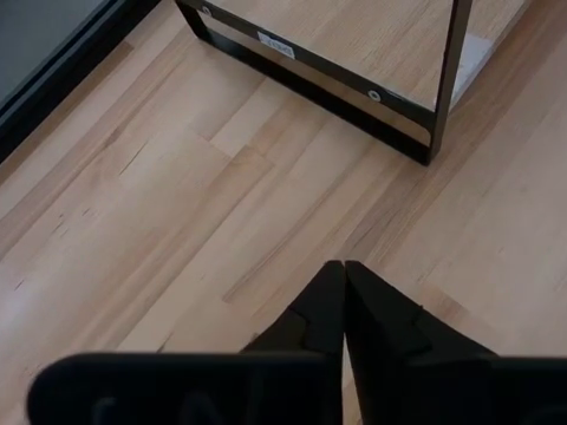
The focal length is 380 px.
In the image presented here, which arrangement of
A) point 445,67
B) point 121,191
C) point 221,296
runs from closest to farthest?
point 445,67 < point 221,296 < point 121,191

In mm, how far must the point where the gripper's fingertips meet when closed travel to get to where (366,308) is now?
34

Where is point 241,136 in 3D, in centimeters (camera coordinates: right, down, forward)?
(-2.8, -5.2, 26.5)

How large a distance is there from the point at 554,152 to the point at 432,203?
0.246 feet

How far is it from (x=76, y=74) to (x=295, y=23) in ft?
0.647

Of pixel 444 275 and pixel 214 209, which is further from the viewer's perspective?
pixel 214 209

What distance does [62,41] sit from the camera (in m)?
0.317

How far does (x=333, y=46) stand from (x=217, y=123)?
0.100 m

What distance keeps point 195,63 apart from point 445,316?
0.251 m

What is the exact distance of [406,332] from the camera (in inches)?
2.50

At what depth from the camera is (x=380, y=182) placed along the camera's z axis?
0.746ft

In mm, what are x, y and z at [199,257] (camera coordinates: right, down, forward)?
(-52, 28, 242)

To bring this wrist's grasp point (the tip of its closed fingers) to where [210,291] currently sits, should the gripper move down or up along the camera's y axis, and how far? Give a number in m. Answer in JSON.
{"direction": "down", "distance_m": 0.027}

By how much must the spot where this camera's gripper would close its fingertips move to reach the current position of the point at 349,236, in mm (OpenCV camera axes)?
(21, -6, 113)

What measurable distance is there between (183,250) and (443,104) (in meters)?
0.172

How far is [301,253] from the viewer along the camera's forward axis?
22.6 centimetres

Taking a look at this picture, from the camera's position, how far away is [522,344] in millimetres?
180

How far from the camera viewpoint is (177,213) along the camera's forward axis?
257 millimetres

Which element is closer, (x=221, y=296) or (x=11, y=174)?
(x=221, y=296)

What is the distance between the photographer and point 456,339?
0.199ft

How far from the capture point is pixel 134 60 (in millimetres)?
316

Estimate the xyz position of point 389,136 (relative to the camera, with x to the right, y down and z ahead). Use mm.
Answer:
(65, -46, 230)

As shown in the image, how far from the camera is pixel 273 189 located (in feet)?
0.802

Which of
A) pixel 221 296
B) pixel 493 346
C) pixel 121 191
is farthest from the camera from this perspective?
pixel 121 191

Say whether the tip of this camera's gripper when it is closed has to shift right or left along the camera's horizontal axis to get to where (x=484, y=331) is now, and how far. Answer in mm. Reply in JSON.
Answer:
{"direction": "right", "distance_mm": 85}

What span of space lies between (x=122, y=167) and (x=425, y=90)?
21.1 centimetres
